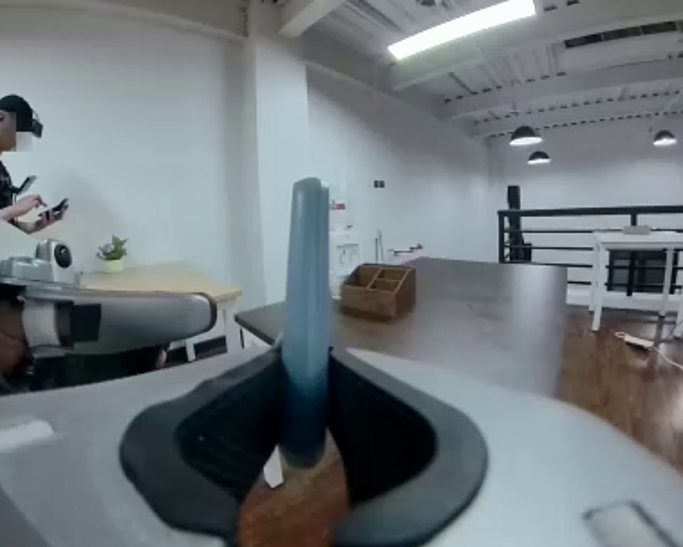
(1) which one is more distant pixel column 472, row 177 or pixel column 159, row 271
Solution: Pixel column 472, row 177.
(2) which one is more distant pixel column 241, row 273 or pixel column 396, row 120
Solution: Pixel column 396, row 120.
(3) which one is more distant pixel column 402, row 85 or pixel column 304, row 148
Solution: Pixel column 402, row 85.
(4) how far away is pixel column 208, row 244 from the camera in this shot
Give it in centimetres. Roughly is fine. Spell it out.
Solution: One hundred ninety-five centimetres.
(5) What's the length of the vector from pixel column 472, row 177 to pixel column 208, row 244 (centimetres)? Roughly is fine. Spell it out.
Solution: Five hundred seventy-four centimetres.
